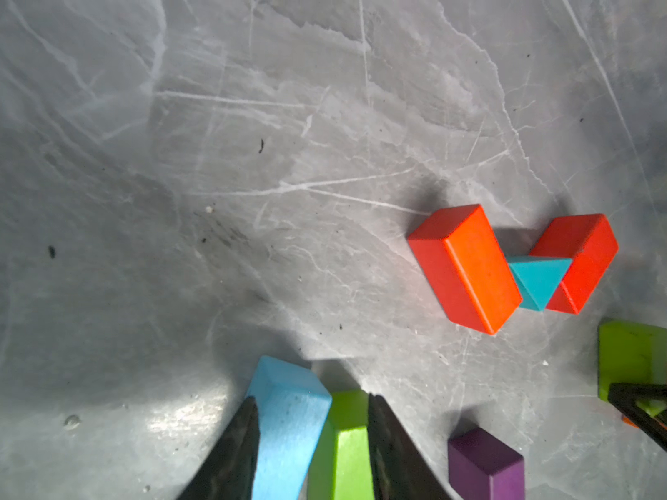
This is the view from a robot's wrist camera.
Q: How far back from the lens is the light blue bar at (291,433), in millimetres?
A: 103
Q: Which is further off, point (269,138) or point (613,183)?
A: point (613,183)
Q: From this vantage point, how far off is point (620,327), in millimetres?
A: 230
Q: how far away is point (507,293) from the camera in this shot
[millimetres]
A: 153
Q: I'd like the distance from the camera to point (295,464). [millimetres]
A: 104
Q: point (435,338) further from lens than point (521,448)
A: No.
Q: Report the point-to-point distance between point (620,327) and the light blue bar at (291,433). [millimetres]
A: 273
